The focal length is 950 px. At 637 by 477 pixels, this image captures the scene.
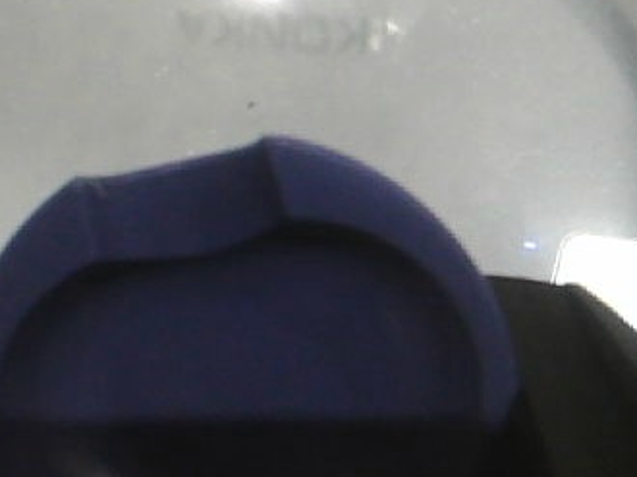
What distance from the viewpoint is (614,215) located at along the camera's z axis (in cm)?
17.2

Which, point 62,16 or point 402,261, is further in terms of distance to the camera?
point 62,16

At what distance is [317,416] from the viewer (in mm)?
92

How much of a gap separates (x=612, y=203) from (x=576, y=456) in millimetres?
90

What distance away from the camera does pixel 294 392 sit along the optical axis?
91 mm

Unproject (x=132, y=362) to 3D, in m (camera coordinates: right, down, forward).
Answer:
(-0.017, 0.011, 0.090)

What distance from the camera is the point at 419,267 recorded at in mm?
90

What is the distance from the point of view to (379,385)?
0.092 meters

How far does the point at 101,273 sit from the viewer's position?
8.7 centimetres

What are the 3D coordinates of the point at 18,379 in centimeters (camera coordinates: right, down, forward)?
(-2.8, 1.3, 8.8)

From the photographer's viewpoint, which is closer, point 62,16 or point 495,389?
point 495,389

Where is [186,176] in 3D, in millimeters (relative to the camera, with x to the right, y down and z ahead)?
(-12, -6, 88)

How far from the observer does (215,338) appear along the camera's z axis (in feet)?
0.295

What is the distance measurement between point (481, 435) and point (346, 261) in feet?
0.068

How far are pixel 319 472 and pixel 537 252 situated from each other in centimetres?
9.3

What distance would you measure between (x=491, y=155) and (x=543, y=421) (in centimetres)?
8.3

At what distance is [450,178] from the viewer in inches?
6.69

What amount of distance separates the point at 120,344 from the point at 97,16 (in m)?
0.087

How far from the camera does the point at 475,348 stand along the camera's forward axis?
0.304ft

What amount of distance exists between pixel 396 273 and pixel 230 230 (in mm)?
16

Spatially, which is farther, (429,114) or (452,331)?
(429,114)
